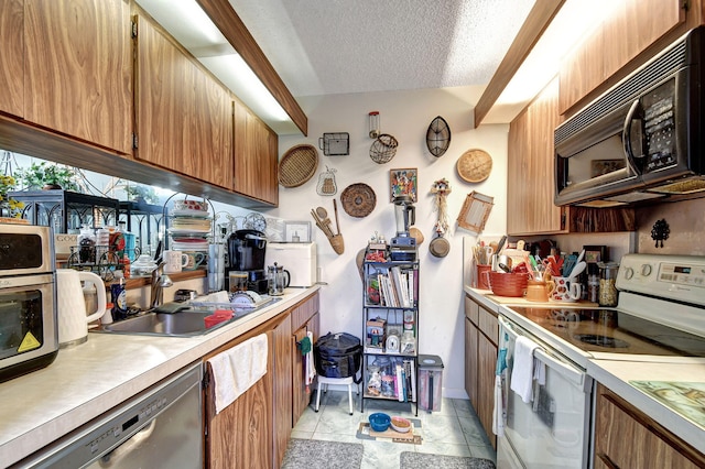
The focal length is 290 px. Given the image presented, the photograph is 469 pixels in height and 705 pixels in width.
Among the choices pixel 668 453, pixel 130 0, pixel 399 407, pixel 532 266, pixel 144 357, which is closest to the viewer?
pixel 668 453

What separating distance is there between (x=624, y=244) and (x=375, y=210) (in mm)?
1615

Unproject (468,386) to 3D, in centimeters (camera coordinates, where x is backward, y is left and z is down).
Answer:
(-228, -91, 120)

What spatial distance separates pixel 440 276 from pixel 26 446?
2.34 m

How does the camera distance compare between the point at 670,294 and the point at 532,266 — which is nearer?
the point at 670,294

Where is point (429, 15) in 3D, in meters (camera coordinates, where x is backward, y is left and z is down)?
(-1.65, -0.44, -1.25)

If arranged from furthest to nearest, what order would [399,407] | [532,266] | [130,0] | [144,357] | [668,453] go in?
1. [399,407]
2. [532,266]
3. [130,0]
4. [144,357]
5. [668,453]

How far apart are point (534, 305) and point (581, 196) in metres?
0.64

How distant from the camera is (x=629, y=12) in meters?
1.08

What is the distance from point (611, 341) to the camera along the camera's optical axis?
3.33 ft

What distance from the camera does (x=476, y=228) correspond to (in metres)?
2.39

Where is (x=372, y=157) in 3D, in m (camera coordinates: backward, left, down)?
(-2.51, -0.18, -0.67)

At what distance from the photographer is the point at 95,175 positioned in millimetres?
2020

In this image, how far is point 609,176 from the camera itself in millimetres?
1128

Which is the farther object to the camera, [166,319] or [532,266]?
[532,266]

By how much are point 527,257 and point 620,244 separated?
0.50 m

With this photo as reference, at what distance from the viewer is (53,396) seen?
62 centimetres

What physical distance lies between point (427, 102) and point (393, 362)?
7.15ft

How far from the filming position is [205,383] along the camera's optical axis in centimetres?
101

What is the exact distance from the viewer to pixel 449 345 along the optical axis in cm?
243

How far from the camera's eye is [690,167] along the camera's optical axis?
800mm

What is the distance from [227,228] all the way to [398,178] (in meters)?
1.52

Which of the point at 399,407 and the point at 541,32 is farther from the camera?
the point at 399,407
